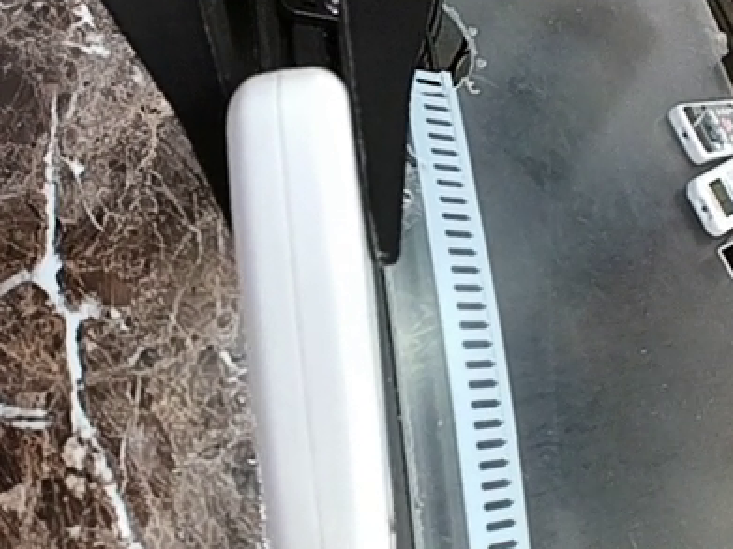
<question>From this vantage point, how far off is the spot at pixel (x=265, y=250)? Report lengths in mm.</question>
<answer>About 78 millimetres.</answer>
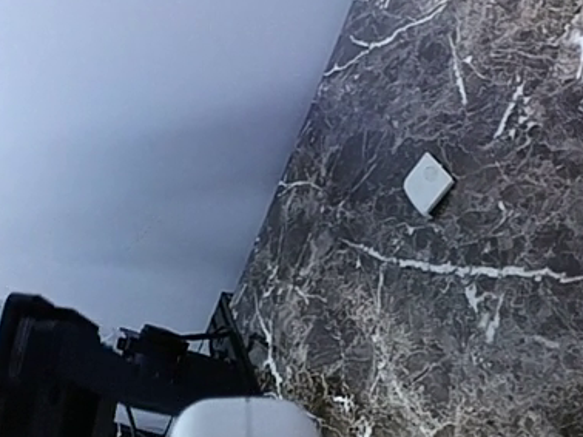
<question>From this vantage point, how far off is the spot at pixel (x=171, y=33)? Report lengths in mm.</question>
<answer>About 683 millimetres.</answer>
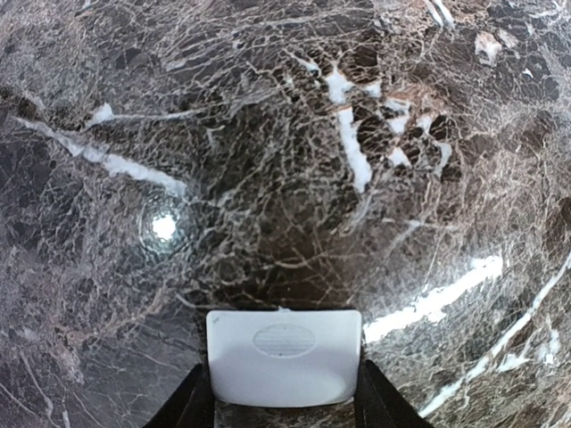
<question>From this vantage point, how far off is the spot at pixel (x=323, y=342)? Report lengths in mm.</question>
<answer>About 89 millimetres.</answer>
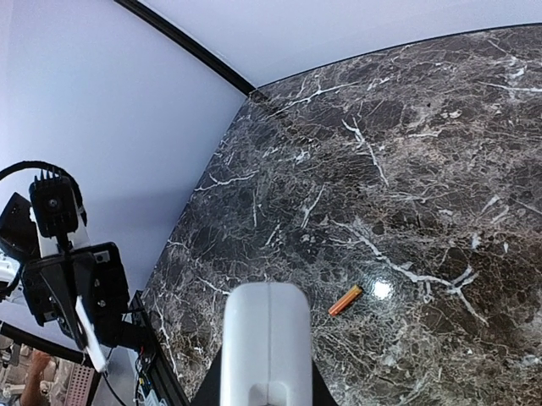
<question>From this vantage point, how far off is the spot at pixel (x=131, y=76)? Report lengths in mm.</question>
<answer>About 709 millimetres.</answer>
